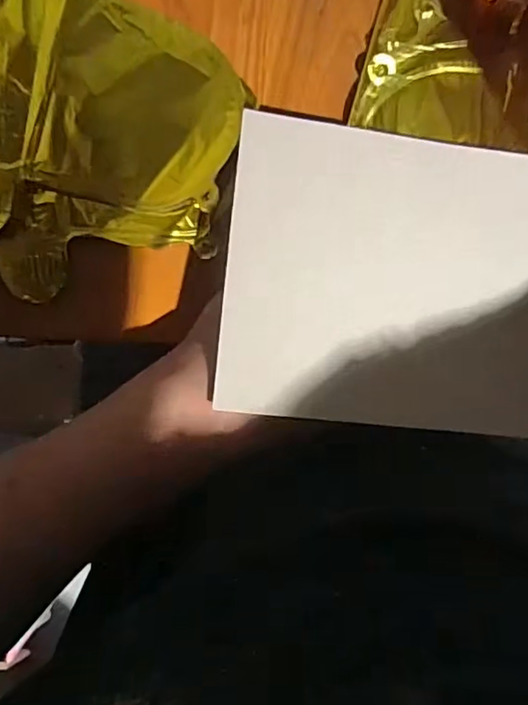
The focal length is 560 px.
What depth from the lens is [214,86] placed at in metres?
0.33

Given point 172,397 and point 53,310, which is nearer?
point 172,397

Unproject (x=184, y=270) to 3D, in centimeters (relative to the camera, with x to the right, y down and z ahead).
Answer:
(-4.9, -5.1, 34.4)

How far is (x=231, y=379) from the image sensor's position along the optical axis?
294 millimetres

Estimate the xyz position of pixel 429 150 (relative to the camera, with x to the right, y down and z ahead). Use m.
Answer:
(0.098, -0.119, 0.325)

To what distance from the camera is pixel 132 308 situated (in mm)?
348

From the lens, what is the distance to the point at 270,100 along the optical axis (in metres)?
0.34

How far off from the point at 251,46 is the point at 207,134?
0.198 ft

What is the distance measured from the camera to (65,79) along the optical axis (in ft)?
1.06

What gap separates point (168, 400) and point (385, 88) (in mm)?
220

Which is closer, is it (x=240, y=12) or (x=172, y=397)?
(x=172, y=397)

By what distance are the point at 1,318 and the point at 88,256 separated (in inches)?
2.62

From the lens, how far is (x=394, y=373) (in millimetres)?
313

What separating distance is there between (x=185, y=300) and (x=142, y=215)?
0.06 m

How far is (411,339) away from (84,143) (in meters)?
0.22

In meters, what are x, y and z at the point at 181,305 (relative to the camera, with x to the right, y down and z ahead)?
(-0.051, -0.030, 0.351)

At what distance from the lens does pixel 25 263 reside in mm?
338

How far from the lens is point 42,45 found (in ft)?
1.05

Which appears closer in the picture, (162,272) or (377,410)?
(377,410)

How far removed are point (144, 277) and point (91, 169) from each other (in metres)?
0.07

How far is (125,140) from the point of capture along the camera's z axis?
0.33 metres
